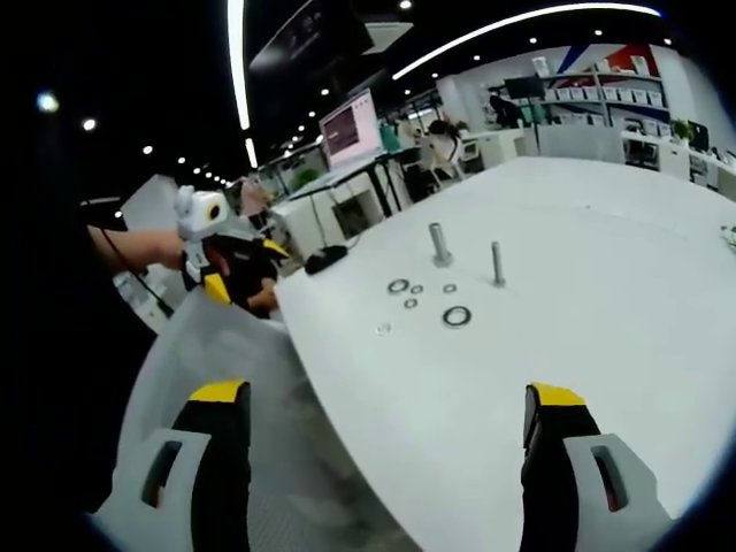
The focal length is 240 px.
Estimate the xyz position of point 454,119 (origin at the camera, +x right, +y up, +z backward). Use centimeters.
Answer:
(143.4, 299.8, -361.8)

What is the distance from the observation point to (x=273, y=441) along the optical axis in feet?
0.61

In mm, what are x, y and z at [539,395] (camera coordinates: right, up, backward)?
(67, -47, -76)

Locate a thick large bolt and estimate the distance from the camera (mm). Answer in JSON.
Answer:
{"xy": [439, 244], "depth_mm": 358}

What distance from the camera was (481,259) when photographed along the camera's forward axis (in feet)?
1.14

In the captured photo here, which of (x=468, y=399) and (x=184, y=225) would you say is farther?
(x=184, y=225)

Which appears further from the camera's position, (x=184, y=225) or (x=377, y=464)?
(x=184, y=225)

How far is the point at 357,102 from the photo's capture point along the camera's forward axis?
0.71 metres

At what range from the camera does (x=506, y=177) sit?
0.68 metres

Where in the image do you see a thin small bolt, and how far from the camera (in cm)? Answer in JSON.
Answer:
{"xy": [498, 263], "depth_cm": 27.2}

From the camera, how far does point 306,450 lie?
18.6 centimetres

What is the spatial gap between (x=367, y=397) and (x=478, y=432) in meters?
0.11

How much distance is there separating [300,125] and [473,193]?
15.924 feet

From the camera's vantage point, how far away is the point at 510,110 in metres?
2.71

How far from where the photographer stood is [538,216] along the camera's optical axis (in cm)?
39.2

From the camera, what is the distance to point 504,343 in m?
0.21

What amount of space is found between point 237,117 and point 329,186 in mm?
4373

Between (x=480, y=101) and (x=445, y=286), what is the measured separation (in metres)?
4.47

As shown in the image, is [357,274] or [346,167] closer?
[357,274]
